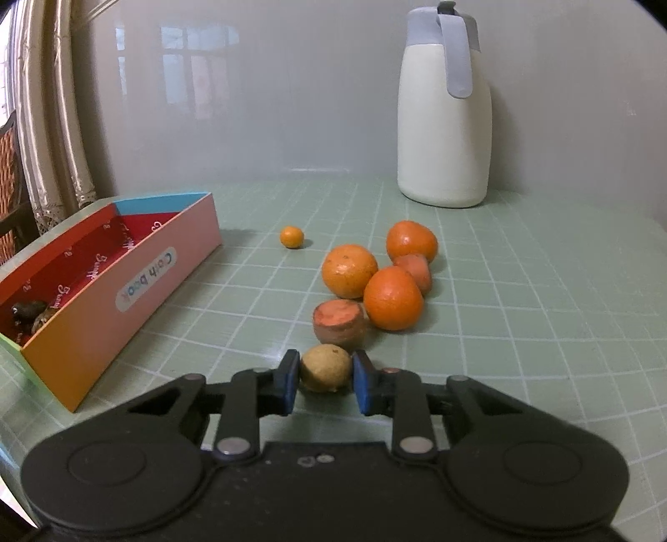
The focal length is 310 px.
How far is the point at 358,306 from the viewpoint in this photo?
0.179 meters

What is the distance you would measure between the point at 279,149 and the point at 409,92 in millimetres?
271

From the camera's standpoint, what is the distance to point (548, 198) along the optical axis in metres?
0.412

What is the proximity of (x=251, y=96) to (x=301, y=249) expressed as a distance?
36.4 centimetres

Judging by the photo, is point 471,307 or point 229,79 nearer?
point 471,307

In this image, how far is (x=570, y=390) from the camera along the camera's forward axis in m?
0.136

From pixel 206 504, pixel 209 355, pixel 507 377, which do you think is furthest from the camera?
pixel 209 355

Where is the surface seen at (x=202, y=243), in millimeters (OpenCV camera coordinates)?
(-125, -41, 286)

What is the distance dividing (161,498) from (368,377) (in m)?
0.076

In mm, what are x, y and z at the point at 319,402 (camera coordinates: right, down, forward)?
(-5, 62, 155)

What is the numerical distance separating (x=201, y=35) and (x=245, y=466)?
0.663 metres

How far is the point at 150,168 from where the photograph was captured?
1.955 ft

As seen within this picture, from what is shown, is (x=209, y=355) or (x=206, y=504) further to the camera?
(x=209, y=355)

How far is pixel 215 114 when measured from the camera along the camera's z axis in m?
0.499

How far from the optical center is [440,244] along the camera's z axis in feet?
0.958

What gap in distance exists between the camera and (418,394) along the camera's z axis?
0.080 m

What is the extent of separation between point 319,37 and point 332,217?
323 mm

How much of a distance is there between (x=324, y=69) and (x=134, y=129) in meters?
0.461

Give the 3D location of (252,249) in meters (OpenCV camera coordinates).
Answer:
(-0.078, -0.036, 0.307)

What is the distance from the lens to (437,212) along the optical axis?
0.360 m

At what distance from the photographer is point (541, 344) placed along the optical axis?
0.171 metres

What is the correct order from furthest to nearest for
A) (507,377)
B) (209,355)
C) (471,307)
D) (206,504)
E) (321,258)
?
1. (321,258)
2. (471,307)
3. (209,355)
4. (507,377)
5. (206,504)

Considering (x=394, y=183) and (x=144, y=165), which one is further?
(x=144, y=165)
